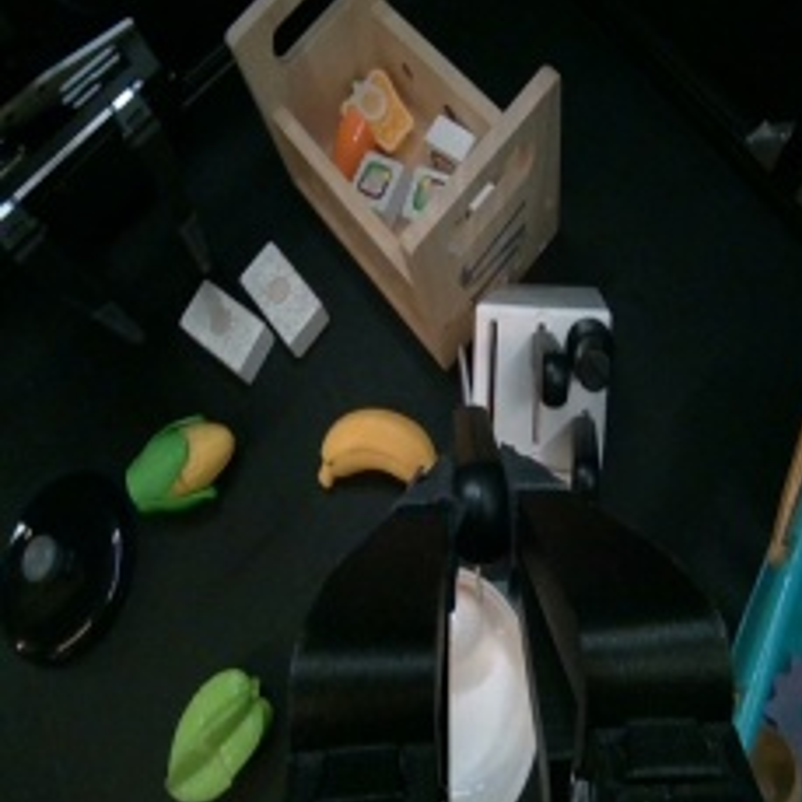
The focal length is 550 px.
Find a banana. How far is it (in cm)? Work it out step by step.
Position in the image: (365, 439)
Opposite edges: (324, 450), (429, 441)
Apparent size = sqrt((429 - 324)^2 + (450 - 441)^2) = 105 px
Actual size: about 7.7 cm
Depth = focal length * actual size / apparent size = 550 * 7.7 / 105 = 40.3 cm
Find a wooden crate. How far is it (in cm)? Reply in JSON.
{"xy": [471, 236], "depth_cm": 35.0}
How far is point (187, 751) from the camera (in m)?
0.348
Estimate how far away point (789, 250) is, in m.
0.395
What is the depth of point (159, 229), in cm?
52.8
